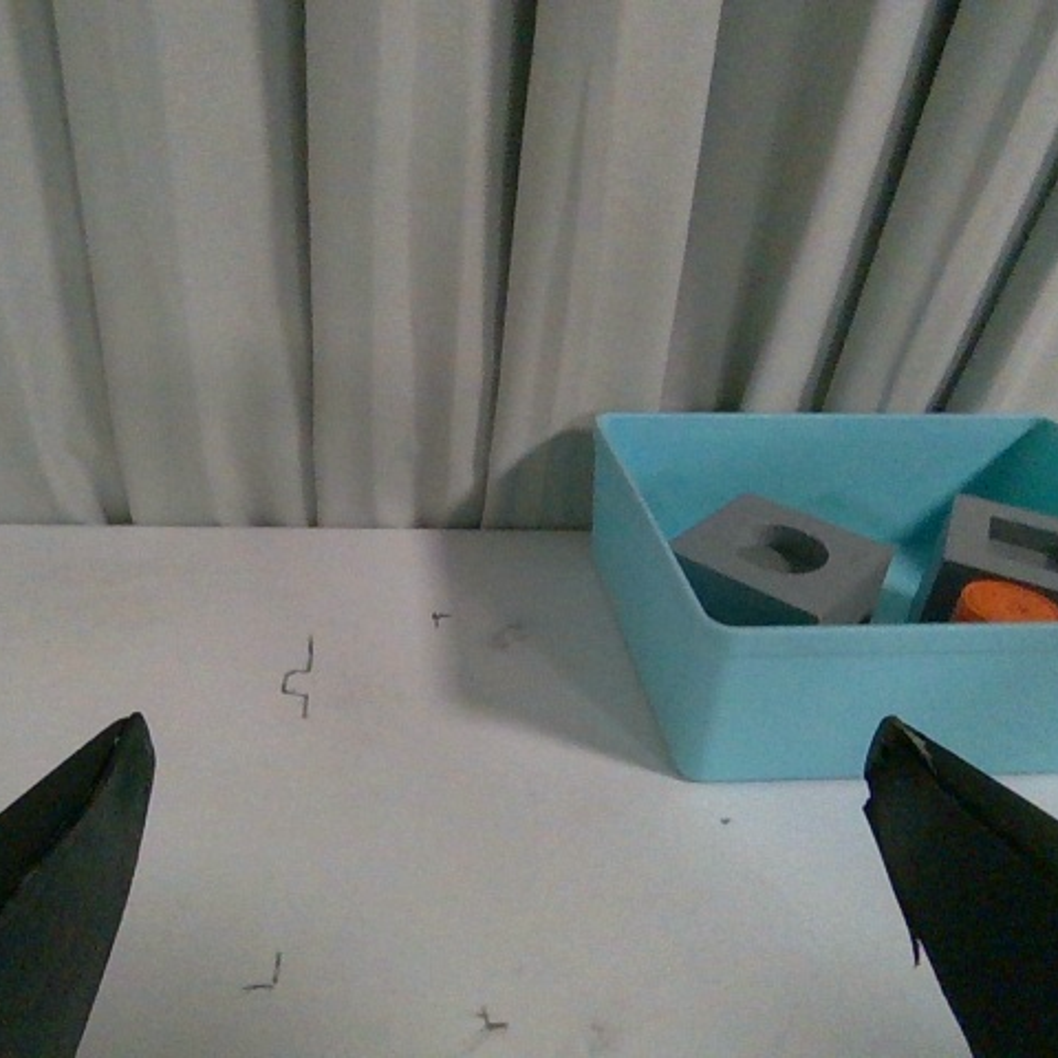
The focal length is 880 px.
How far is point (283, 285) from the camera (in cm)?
53.7
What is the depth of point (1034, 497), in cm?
58.9
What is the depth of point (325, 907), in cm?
38.0
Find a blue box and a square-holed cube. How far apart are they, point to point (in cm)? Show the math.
Blue box: pixel (757, 704), depth ≈ 40.6 cm
Square-holed cube: pixel (761, 563), depth ≈ 46.3 cm
Difference across the image ≈ 6.9 cm
Depth difference = 46.3 - 40.6 = 5.7 cm
Straight-line distance = √(difference across the image² + depth difference²) = √(6.9² + 5.7²) = 8.9 cm
